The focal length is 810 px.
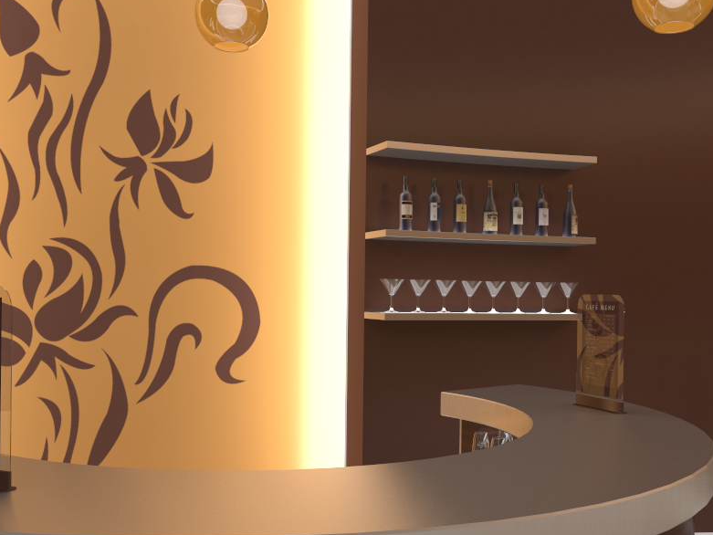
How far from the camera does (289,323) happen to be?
4.91m

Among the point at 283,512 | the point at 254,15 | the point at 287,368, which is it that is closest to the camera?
the point at 283,512

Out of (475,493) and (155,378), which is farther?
(155,378)

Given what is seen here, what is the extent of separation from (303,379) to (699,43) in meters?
3.12

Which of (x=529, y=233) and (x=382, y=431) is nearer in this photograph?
(x=382, y=431)

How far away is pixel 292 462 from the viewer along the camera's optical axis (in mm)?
4901

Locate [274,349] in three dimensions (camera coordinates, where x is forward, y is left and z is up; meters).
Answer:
(4.85, 0.49, -0.49)

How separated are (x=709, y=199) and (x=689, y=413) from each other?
1.28m

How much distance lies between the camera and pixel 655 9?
9.74 ft

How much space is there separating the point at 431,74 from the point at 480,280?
1.17m

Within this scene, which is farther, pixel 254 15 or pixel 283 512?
pixel 254 15

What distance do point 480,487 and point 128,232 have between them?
10.4 ft

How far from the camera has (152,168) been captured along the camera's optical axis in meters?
4.48

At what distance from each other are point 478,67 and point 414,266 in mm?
1187

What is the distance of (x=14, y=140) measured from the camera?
13.5 ft

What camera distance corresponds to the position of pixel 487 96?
461 centimetres

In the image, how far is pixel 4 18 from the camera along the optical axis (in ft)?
13.5

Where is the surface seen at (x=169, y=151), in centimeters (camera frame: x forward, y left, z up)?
(454, 105, 65)

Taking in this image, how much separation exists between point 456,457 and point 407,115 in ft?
9.00

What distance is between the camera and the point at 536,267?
467 centimetres

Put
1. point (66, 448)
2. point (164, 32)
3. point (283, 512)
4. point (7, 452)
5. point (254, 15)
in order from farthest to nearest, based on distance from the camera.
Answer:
point (164, 32) > point (66, 448) > point (254, 15) > point (7, 452) > point (283, 512)

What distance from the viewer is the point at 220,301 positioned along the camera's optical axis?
4676mm

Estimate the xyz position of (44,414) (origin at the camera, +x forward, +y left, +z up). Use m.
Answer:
(4.15, 1.62, -0.76)
